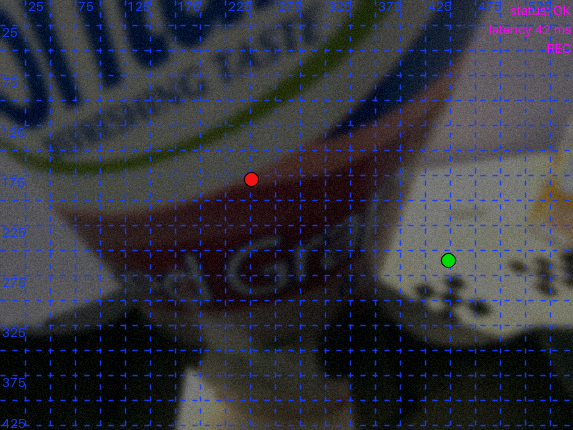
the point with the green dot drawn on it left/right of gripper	right
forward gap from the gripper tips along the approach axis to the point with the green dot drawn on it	3 inches
